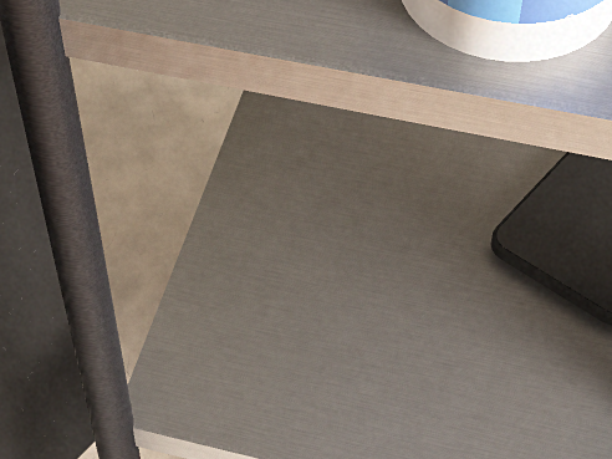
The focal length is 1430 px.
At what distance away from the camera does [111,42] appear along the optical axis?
0.423 m

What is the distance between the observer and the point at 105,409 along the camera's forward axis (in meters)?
0.587

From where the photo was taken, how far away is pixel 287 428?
61.2 centimetres

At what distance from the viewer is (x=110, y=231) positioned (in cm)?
100.1

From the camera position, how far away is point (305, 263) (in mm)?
666

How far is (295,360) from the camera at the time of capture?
633 mm

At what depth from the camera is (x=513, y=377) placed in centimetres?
62.9

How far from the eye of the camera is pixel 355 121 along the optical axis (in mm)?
720

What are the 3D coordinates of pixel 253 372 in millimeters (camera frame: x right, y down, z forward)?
(-23, 63, 629)

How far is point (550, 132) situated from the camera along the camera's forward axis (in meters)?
0.406
